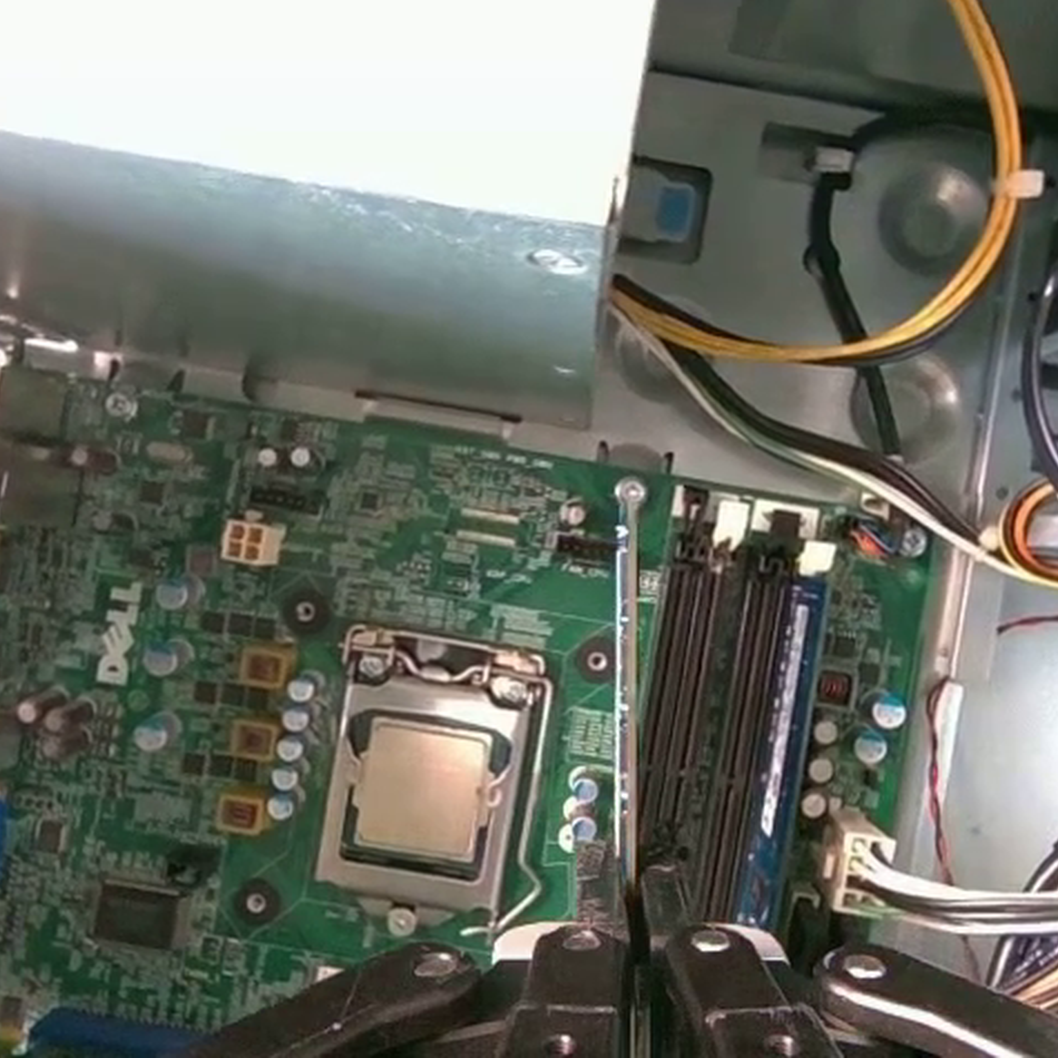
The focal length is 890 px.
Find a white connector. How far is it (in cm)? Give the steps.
Pixel: (851, 845)
Opposite edges: (842, 911), (865, 818)
Span in pixels = sqrt((865 - 842)^2 + (911 - 818)^2) = 96 px
Physical span: about 2.2 cm
Distance from the camera = focal length * physical span / span in pixels = 890 * 2.2 / 96 = 20.4 cm
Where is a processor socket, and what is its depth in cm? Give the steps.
Pixel: (435, 774)
Opposite edges: (422, 918), (458, 640)
Span in pixels = sqrt((458 - 422)^2 + (918 - 640)^2) = 280 px
Physical span: about 7.1 cm
Distance from the camera = focal length * physical span / span in pixels = 890 * 7.1 / 280 = 22.6 cm
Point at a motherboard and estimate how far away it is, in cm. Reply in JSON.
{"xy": [301, 673], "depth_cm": 22.2}
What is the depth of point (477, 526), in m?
0.23
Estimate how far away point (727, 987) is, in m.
0.09
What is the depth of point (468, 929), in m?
0.22
